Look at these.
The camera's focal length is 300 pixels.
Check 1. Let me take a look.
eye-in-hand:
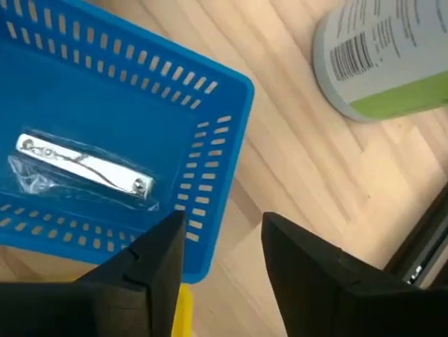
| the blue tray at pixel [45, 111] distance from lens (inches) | 7 |
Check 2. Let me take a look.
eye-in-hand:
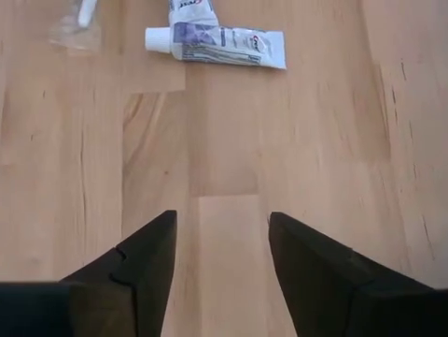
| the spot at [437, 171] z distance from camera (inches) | 8 |
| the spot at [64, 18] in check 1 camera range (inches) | 6 |
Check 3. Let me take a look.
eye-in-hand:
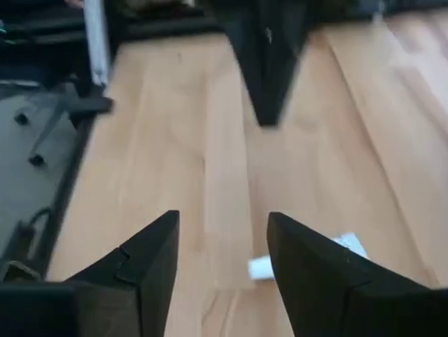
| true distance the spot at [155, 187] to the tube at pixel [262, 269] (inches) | 6 |
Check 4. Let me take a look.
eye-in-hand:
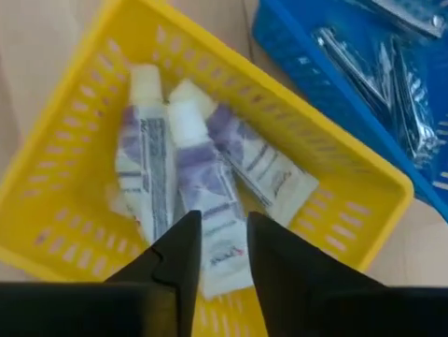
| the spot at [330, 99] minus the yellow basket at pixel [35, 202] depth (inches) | 1 |
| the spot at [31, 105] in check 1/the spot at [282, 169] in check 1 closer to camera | spot at [31, 105] in check 1 |
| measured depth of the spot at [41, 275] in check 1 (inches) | 7 |
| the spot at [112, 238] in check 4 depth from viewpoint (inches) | 6 |
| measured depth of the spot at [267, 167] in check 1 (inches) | 9 |
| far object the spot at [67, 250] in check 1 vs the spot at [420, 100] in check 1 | spot at [420, 100] in check 1 |
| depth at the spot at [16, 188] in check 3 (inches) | 52 |
